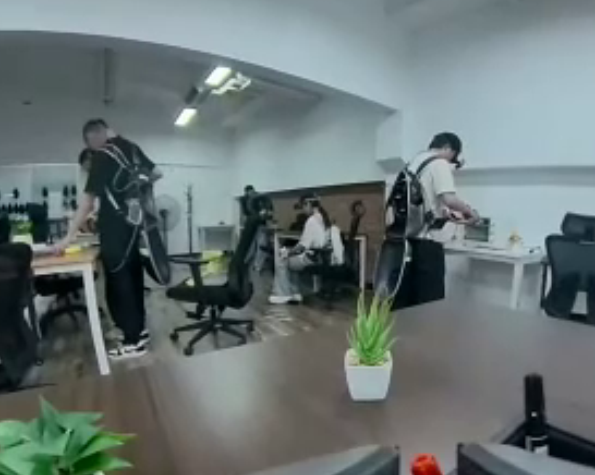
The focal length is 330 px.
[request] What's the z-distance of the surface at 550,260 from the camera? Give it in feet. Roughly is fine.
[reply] 5
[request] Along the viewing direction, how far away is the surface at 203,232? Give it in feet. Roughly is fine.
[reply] 20
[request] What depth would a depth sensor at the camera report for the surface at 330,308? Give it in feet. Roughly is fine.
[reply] 12
